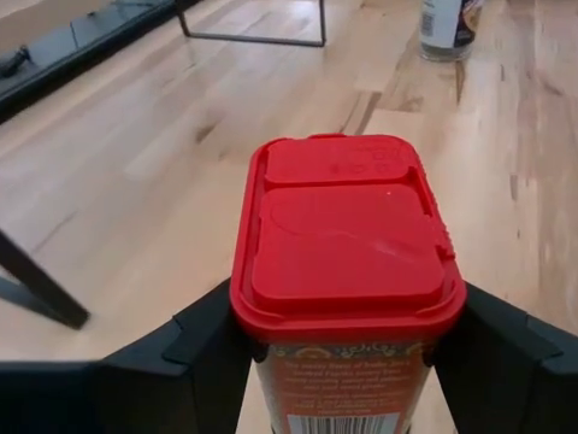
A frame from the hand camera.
estimated depth of the surface at (x=513, y=144) ... 299 millimetres
estimated 3D distance, the surface at (x=400, y=359) to the surface at (x=153, y=222) ... 236 millimetres
camera proximity the surface at (x=110, y=234) vs the surface at (x=370, y=314) ... the surface at (x=370, y=314)
the surface at (x=153, y=222) camera distance ... 279 millimetres
depth reading for the surface at (x=75, y=181) ... 325 millimetres
distance to the surface at (x=247, y=28) minus distance to the surface at (x=400, y=359) ... 464 millimetres
